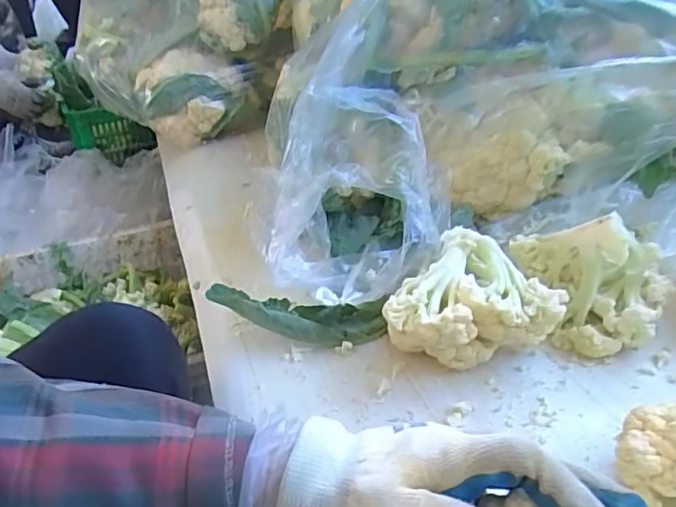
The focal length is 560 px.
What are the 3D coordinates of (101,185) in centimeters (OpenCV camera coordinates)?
(-48.9, -14.0, 113.6)

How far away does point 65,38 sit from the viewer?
1934 mm

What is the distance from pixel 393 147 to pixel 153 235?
504 mm

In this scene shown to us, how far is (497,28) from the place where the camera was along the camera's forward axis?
55.3cm

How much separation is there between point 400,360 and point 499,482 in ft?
0.753

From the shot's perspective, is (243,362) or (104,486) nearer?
(104,486)

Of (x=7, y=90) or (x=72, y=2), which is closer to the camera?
(x=7, y=90)

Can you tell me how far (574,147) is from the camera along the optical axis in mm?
600

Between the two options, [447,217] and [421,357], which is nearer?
[421,357]

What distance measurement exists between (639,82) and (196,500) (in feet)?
1.625

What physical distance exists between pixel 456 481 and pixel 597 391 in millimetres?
244

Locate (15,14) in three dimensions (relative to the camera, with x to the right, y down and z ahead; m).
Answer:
(-0.850, -0.626, 1.462)

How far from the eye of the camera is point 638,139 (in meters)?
0.525

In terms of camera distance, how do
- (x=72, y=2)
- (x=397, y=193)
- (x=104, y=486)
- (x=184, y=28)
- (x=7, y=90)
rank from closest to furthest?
(x=104, y=486)
(x=397, y=193)
(x=184, y=28)
(x=7, y=90)
(x=72, y=2)

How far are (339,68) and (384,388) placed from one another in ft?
0.949

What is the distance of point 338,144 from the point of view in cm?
49.6

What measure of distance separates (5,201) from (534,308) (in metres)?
1.063

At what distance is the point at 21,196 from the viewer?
1.131 m

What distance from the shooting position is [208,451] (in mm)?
291

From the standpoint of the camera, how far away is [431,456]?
278mm

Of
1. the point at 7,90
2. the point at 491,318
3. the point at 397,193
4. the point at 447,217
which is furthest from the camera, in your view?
the point at 7,90

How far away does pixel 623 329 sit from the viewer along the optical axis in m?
0.478

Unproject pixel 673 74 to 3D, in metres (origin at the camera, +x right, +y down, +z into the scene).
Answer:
(0.281, -0.149, 0.499)
